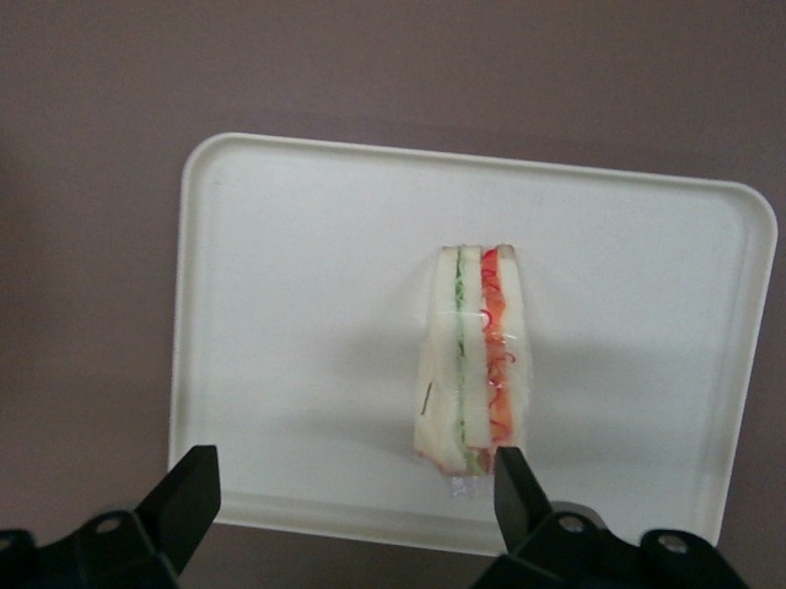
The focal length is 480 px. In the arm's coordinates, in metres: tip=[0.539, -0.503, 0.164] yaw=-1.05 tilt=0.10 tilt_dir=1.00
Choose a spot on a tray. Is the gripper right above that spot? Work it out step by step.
Tray: at (312, 239)
Where the gripper would land: (388, 358)
Error right in the image: about -0.049 m
Error up in the image: about 0.081 m
Image right, in the arm's axes = (cos(yaw), sin(yaw)) = (cos(-1.05), sin(-1.05)) = (0.498, -0.867)
Image up, in the arm's axes = (-sin(yaw), cos(yaw)) = (0.867, 0.498)
Move = error right * image right + error up * image up = -0.049 * (0.498, -0.867) + 0.081 * (0.867, 0.498) = (0.046, 0.083) m
Goal = tip + move = (0.539, -0.503) + (0.046, 0.083) = (0.585, -0.420) m
Distance to move = sqrt(0.046^2 + 0.083^2) = 0.095 m
Lined up (within 0.02 m)? 0.095 >= 0.02, so no
